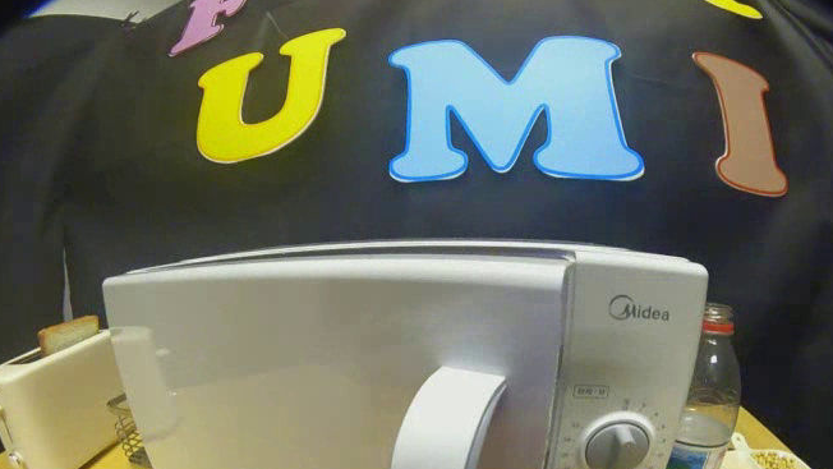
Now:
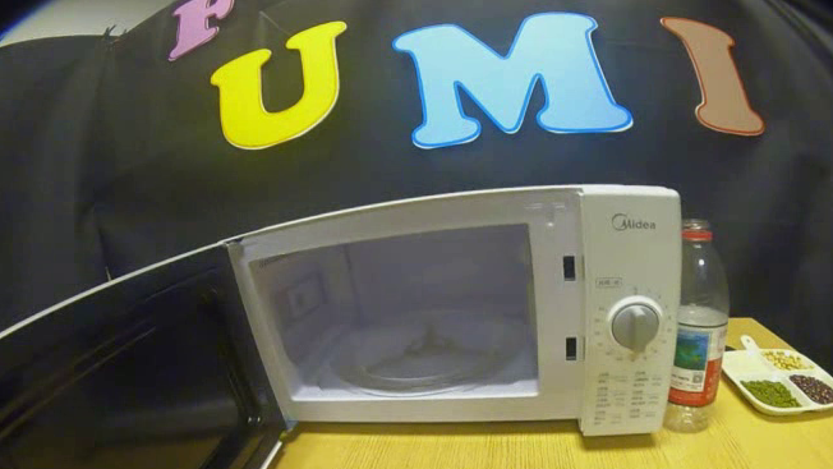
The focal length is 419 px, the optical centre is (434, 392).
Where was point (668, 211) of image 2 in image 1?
[690, 295]
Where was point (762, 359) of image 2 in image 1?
[751, 463]
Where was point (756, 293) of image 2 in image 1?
[754, 379]
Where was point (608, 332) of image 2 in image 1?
[580, 456]
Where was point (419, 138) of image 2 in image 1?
[398, 169]
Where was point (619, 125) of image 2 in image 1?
[626, 173]
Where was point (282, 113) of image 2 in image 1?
[259, 125]
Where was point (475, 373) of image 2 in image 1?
out of view
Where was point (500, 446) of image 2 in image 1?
out of view
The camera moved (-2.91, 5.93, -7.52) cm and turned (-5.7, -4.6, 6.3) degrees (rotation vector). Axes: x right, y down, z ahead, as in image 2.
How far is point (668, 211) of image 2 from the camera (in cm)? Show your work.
Same point in image 1: (690, 295)
Lens distortion: too large to triangulate
Depth ≈ 22.9 cm
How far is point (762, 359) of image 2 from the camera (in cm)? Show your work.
Same point in image 1: (751, 463)
Lens distortion: too large to triangulate
Depth ≈ 41.6 cm
